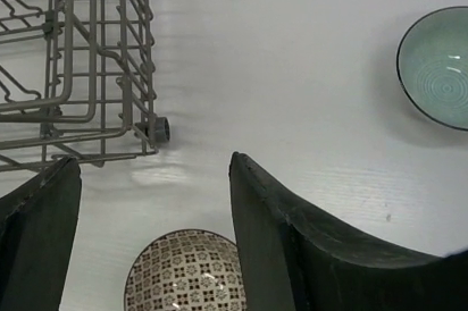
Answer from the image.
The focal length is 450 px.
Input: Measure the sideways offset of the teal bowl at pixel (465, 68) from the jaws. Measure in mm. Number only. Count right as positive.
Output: +277
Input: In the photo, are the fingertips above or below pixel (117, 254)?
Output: Above.
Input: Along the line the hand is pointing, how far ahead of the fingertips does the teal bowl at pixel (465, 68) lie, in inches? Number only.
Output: 8.2
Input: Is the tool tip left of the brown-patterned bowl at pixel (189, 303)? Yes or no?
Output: Yes.
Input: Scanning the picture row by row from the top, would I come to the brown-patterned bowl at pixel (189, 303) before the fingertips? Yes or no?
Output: No.
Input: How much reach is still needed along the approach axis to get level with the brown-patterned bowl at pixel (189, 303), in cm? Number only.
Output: 4.3
